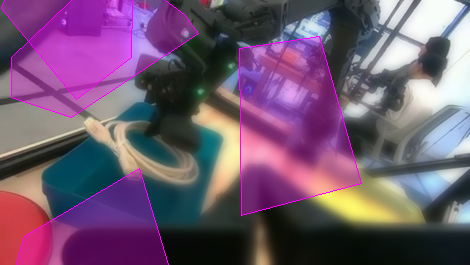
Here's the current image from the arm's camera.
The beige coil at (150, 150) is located 39.7 cm from the end effector's fingertips.
